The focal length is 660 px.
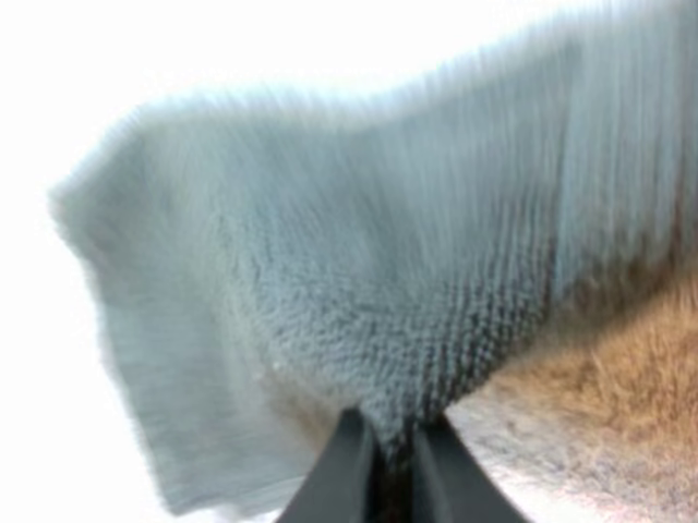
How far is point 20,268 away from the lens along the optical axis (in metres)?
0.299

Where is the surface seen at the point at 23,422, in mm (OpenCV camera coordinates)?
(-152, 69, 306)

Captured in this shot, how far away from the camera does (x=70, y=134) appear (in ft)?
0.939

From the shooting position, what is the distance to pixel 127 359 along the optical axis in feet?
0.840

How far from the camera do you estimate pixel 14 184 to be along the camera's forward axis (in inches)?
11.64

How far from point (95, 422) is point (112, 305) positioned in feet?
0.165

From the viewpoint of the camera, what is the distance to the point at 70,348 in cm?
28.1

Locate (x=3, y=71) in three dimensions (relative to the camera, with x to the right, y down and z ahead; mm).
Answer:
(-154, -88, 292)

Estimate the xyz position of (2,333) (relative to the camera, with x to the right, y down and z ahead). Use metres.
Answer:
(-0.161, 0.028, 0.305)

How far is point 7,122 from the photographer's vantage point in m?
0.294

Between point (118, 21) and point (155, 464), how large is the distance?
17.9cm

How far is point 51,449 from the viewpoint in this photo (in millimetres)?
301

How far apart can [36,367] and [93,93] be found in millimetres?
124

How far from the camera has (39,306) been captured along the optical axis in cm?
29.7

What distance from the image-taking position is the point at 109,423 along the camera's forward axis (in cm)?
26.0

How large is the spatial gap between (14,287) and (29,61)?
99 mm
